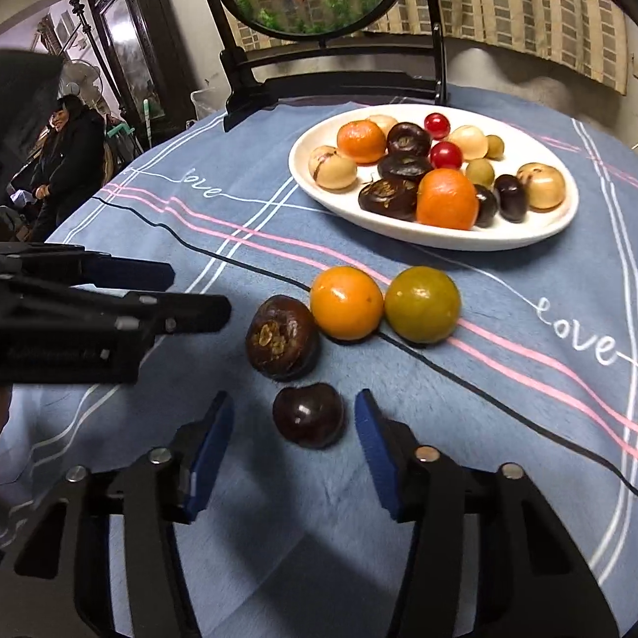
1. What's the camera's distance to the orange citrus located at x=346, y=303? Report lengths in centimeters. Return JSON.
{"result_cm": 14}
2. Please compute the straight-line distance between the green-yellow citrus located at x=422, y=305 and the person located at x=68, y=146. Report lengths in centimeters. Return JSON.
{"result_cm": 190}
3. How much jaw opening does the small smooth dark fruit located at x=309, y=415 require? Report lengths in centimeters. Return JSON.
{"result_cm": 3}
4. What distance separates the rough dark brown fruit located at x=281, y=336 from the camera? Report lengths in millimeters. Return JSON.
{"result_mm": 142}
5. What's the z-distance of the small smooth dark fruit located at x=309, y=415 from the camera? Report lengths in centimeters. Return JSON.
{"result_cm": 12}
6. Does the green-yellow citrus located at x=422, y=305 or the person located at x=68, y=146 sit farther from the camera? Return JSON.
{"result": "person"}
